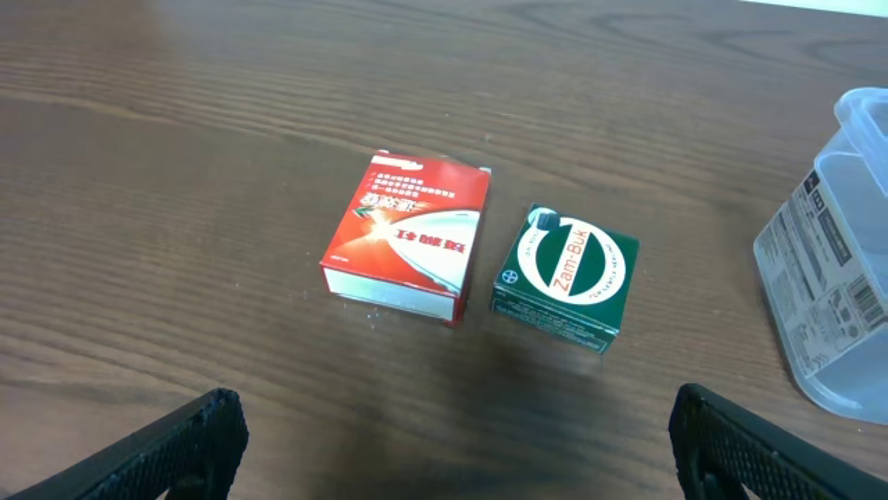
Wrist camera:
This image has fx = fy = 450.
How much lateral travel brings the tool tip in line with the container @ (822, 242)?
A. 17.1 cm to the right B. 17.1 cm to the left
A.
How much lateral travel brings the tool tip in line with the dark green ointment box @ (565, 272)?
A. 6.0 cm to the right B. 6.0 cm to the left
A.
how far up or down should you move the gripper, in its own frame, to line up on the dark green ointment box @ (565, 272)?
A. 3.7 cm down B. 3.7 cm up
A.
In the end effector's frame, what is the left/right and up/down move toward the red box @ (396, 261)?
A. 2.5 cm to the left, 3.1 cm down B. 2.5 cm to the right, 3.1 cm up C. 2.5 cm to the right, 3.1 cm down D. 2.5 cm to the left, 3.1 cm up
A.
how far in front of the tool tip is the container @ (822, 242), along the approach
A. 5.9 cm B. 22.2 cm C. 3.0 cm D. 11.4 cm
D.
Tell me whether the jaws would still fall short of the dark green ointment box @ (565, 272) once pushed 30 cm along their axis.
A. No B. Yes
A.
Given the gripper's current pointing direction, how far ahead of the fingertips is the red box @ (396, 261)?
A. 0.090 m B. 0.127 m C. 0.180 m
B.
